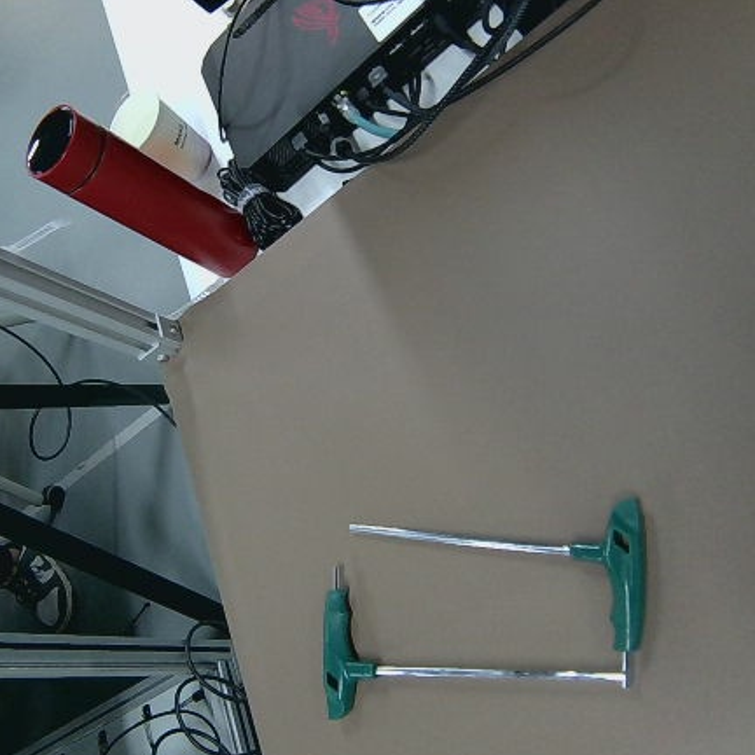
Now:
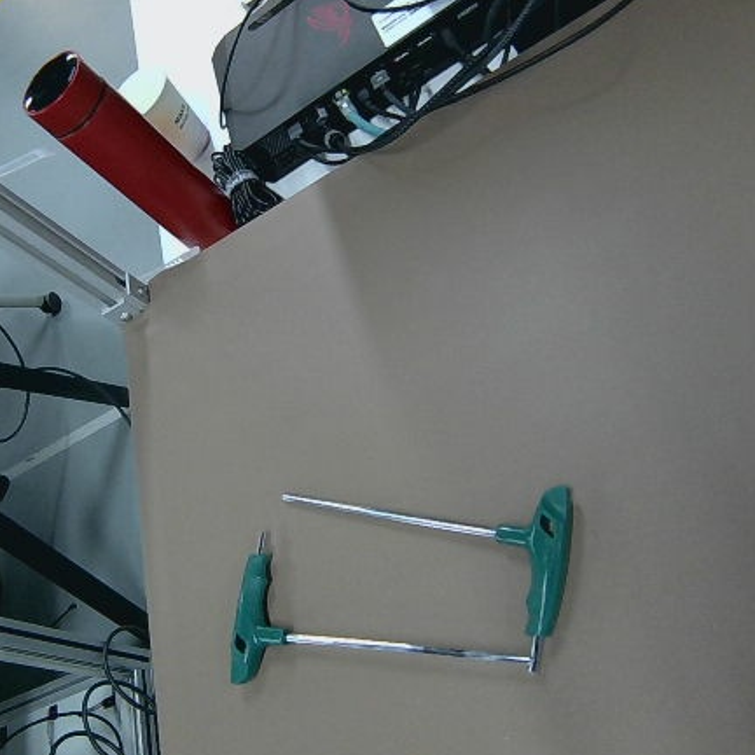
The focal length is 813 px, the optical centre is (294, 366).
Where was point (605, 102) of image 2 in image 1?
[619, 83]
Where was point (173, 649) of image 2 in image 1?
[268, 690]
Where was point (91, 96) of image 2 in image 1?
[93, 149]
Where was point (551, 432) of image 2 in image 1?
[611, 441]
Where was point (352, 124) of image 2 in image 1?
[355, 125]
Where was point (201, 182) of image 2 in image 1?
[212, 205]
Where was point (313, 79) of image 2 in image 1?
[310, 84]
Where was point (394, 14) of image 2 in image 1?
[382, 5]
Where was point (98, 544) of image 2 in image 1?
[161, 543]
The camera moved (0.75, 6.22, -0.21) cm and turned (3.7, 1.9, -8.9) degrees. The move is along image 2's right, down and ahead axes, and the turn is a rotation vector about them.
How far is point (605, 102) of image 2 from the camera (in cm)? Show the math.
Match in image 1: (619, 83)
Lens distortion: small
Without the rotation = (619, 83) rotated by (-3.7, -1.9, 8.9) degrees = (617, 193)
Parallax in y = 193 - 102 = 91 px
Pixels from centre = 193 - 366 = -173 px
Depth = (focal length * move down - pixels from centre * move ahead) / parallax = (813 * 6.22 - (-173) * (-0.21)) / 91 = (5056.86 - 36.33) / 91 = 5020.53 / 91 = 55.2 cm
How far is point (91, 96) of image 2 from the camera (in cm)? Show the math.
Match in image 1: (93, 149)
Lens distortion: small
Without the rotation = (93, 149) rotated by (-3.7, -1.9, 8.9) degrees = (100, 173)
Parallax in y = 173 - 96 = 77 px
Pixels from centre = 173 - 366 = -193 px
Depth = (focal length * move down - pixels from centre * move ahead) / parallax = (813 * 6.22 - (-193) * (-0.21)) / 77 = (5056.86 - 40.53) / 77 = 5016.33 / 77 = 65.1 cm
